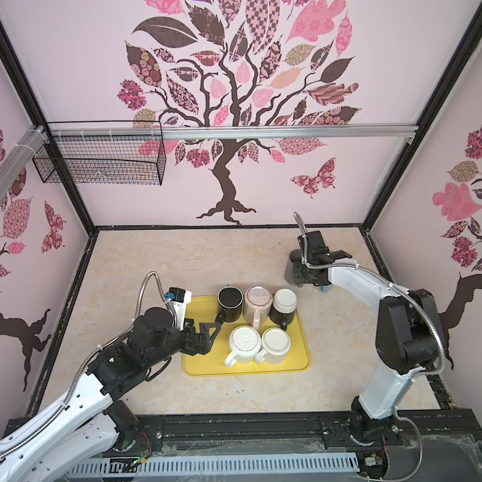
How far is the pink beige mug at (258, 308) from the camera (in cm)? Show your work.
Endpoints: (258, 285), (258, 331)
Actual size ≈ 13.8 cm
Apparent size = 331 - 285 = 46 px
Focal length ≈ 290 px
Depth = focal length * actual size / apparent size = 290 * 13.8 / 46 = 87.0 cm
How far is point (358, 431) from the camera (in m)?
0.681
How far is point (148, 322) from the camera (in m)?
0.539
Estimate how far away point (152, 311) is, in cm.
56.8
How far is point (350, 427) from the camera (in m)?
0.738
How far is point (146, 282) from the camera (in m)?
0.539
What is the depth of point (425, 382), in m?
0.845
